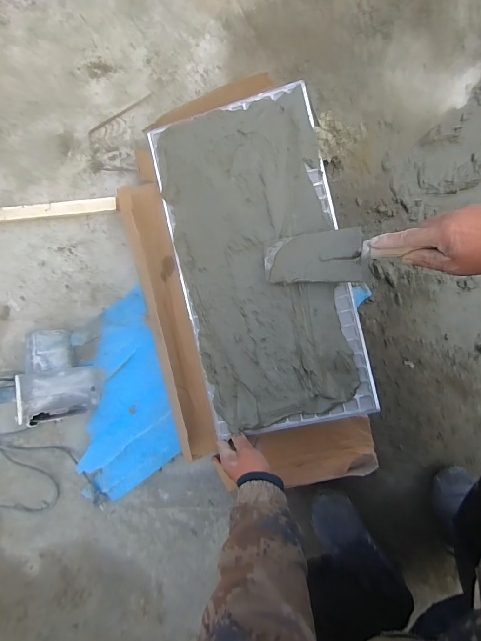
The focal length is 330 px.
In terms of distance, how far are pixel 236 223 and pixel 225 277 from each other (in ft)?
0.320

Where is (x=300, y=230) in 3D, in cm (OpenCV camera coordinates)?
(10.5, -15.9, 57.9)

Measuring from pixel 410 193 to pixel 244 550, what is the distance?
723mm

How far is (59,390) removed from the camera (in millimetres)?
722

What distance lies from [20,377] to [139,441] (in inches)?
11.25

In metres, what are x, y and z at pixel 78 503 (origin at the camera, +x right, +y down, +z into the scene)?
(-0.399, 0.451, 0.811)

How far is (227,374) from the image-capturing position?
0.604 metres

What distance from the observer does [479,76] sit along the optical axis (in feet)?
2.218

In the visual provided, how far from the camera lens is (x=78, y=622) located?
817mm

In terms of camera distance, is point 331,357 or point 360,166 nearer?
point 331,357

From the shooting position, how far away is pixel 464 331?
0.691 m

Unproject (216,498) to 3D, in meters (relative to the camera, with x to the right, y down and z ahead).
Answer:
(-0.056, 0.419, 0.773)

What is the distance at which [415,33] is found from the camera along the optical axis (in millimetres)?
687

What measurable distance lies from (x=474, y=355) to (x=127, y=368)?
0.758 m

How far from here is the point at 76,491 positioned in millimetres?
808

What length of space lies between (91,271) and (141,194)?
0.257 m

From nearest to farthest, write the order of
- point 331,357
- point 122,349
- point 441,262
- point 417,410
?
point 441,262, point 331,357, point 417,410, point 122,349

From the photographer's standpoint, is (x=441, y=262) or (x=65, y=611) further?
(x=65, y=611)

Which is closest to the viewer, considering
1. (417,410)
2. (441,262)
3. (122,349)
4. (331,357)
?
(441,262)

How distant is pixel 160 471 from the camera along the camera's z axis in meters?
0.793

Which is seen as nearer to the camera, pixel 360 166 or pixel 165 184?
pixel 165 184

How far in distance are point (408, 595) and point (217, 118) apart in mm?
940

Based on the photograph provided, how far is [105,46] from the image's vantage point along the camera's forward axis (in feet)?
2.564
